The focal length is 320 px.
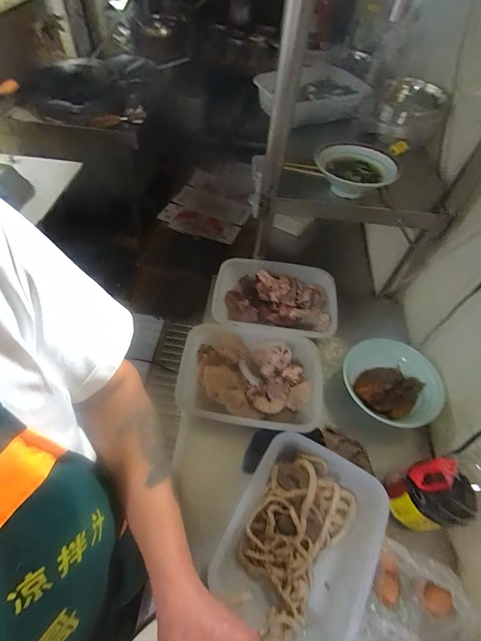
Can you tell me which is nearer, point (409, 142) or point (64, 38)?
point (409, 142)

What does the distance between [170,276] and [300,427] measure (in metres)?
1.555

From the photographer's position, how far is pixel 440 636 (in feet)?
1.703

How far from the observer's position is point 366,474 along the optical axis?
0.657 metres

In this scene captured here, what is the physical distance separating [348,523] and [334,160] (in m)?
0.874

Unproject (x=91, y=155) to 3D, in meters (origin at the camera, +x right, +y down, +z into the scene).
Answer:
(-0.781, -0.851, 1.640)

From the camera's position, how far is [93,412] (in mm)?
378

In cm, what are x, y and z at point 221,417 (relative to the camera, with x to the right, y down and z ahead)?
(-4.7, 21.9, 70.1)

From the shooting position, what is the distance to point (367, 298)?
109.7cm

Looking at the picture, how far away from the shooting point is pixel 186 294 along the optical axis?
1948mm

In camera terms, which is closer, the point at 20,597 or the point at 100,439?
the point at 20,597

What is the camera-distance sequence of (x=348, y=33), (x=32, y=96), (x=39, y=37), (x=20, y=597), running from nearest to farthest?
(x=20, y=597) → (x=32, y=96) → (x=39, y=37) → (x=348, y=33)

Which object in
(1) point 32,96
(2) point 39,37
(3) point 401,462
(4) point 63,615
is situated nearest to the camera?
(4) point 63,615

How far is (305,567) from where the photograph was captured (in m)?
0.574

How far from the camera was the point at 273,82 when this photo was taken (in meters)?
1.048

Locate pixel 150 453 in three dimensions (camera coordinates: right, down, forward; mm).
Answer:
(-108, 158, 362)

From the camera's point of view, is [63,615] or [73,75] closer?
[63,615]

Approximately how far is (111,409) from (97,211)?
5.825ft

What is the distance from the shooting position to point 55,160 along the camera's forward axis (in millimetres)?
1408

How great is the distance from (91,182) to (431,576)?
6.685 ft

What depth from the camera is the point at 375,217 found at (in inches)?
33.74

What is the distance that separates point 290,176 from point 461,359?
2.064ft

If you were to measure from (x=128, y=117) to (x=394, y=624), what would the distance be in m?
1.942
